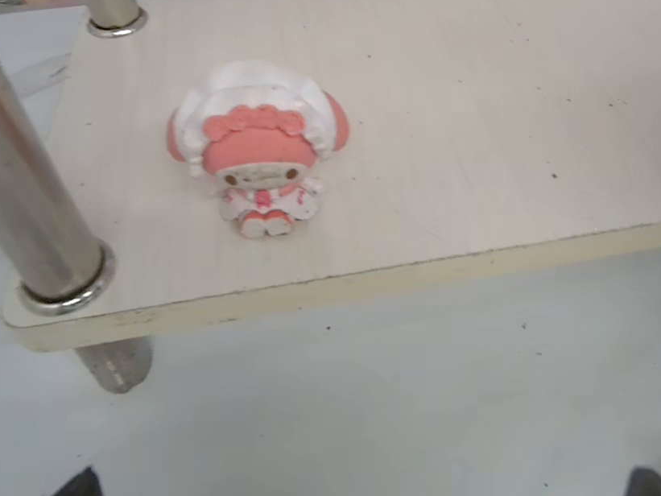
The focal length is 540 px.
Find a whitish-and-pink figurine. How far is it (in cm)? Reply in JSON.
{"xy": [258, 122], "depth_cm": 16.7}
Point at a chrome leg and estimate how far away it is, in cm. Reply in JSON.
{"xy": [119, 361], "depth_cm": 22.2}
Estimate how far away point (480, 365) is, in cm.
24.2
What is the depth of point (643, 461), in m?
0.216
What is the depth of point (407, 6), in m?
0.310
